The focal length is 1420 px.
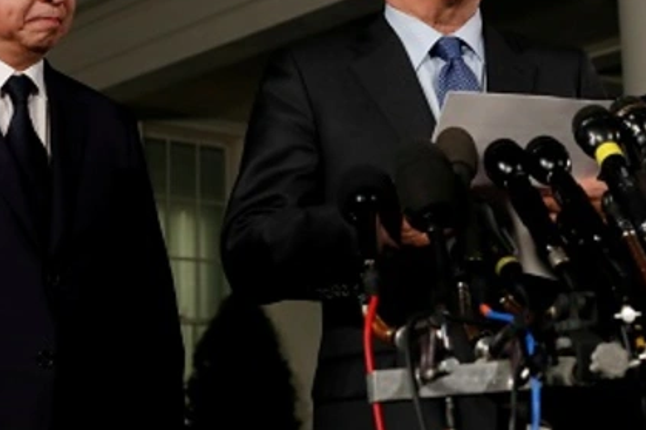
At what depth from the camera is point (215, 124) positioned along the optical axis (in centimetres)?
1149

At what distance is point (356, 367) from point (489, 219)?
33cm

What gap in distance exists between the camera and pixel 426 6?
2012 mm

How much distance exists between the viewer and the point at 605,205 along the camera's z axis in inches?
59.2

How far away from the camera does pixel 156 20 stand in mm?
9440

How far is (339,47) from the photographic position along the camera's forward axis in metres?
2.04

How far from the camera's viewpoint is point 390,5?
208 cm

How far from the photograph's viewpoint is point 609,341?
4.60 feet

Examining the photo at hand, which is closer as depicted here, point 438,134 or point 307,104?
point 438,134

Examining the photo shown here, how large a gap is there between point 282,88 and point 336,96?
0.08m

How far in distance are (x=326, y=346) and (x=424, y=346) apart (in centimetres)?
45

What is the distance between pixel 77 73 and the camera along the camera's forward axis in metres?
10.2

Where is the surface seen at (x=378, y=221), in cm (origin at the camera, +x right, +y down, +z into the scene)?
(6, 1, 157)

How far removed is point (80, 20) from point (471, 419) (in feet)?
28.8

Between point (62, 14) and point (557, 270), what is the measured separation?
3.58 ft

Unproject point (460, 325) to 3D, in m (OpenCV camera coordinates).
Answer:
(0.14, 0.12, 1.49)

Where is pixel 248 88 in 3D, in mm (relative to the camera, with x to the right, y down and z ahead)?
(-547, -934, 10491)

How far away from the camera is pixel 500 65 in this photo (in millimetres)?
2049

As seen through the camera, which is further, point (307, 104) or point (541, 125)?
point (307, 104)

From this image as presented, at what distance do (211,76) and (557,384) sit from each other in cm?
881

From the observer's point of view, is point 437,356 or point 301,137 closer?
point 437,356
